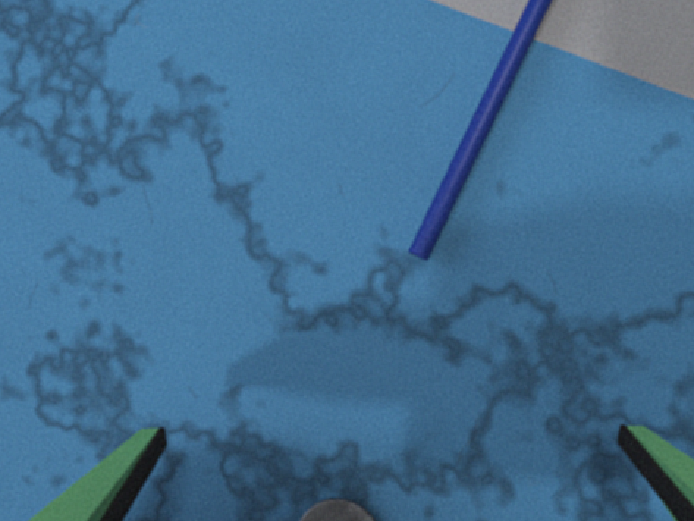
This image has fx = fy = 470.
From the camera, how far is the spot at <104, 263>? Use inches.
Approx. 5.0in
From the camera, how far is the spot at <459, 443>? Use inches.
Approx. 4.5in
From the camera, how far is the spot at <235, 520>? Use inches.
Approx. 4.7in
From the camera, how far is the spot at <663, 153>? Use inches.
Approx. 4.4in
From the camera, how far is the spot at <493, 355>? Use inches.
Approx. 4.5in
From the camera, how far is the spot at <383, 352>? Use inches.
Approx. 4.6in
